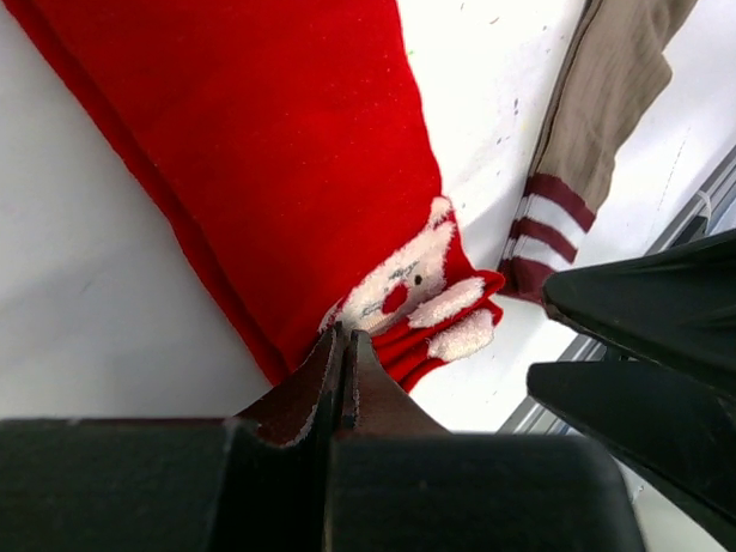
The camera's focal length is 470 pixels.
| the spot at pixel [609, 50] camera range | 22.0 centimetres. |
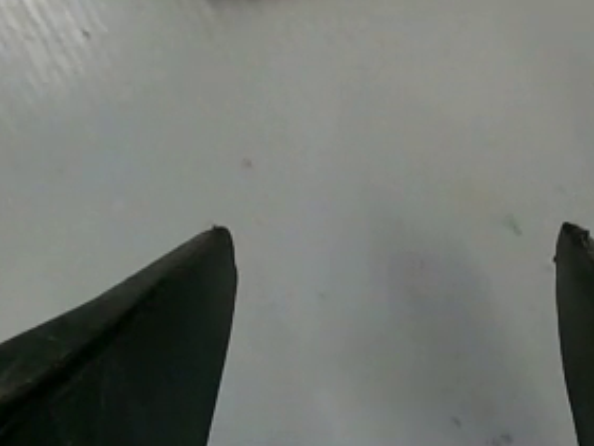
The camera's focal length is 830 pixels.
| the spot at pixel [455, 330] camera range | 25.0 centimetres. |
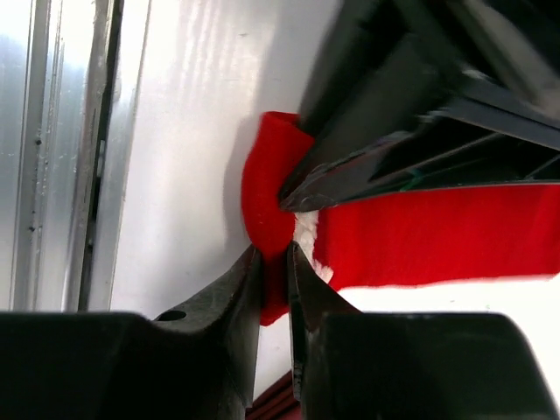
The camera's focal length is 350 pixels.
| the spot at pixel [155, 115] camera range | 13.6 centimetres. |
